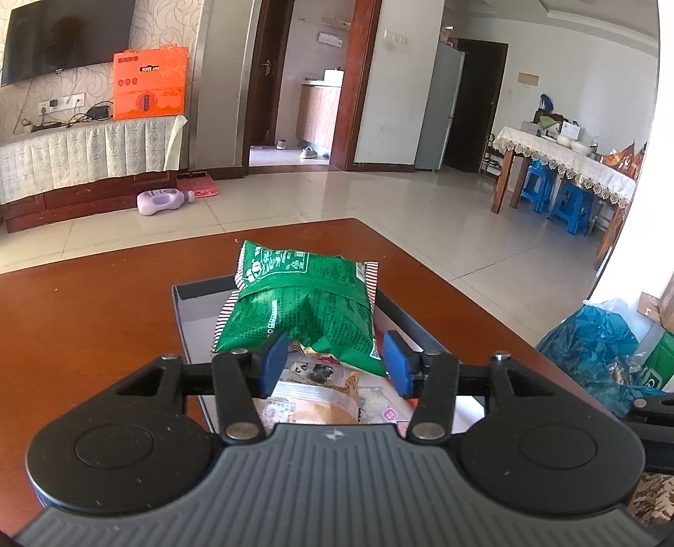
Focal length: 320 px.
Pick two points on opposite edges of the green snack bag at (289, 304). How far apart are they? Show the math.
Real size ≈ 10.5 cm
Endpoints: (230, 296), (372, 316)
Size in pixels = sqrt((372 - 230)^2 + (316 - 296)^2) = 143 px
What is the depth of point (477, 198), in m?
2.703
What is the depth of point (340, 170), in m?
2.690
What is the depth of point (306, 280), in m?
0.202
